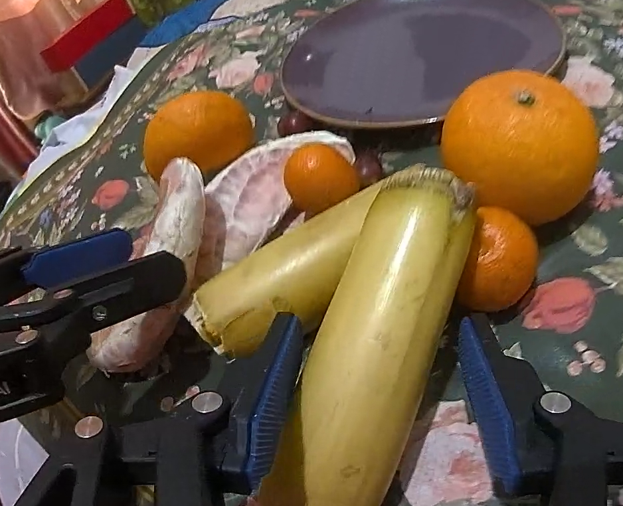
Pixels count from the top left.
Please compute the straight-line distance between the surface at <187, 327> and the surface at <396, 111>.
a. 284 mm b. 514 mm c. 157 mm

c

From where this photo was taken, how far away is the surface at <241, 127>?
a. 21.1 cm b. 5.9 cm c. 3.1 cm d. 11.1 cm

a

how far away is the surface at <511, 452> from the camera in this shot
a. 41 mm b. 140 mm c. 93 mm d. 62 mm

d

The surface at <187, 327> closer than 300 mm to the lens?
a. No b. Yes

b

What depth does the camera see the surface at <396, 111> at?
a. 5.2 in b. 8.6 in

b

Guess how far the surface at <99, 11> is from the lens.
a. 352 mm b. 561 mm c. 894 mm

c

